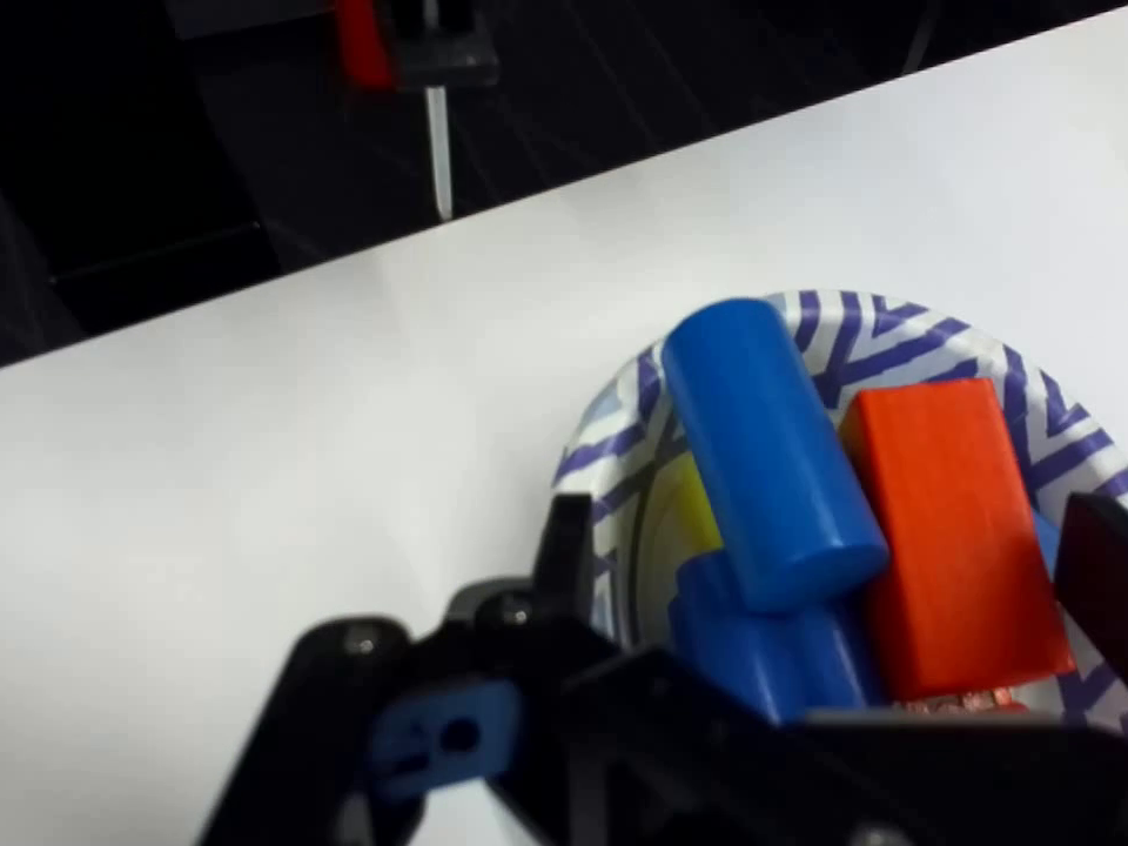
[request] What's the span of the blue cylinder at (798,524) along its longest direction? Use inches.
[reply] I'd put the blue cylinder at (798,524) at 2.7 inches.
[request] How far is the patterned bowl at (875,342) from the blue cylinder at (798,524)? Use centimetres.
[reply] I get 7.9 centimetres.
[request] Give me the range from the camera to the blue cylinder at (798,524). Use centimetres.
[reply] The blue cylinder at (798,524) sits about 16.3 centimetres away.
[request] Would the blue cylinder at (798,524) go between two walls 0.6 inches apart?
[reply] no
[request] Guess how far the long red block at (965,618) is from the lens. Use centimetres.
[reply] It's 16.1 centimetres away.
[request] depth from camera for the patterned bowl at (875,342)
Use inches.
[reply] 8.8 inches.
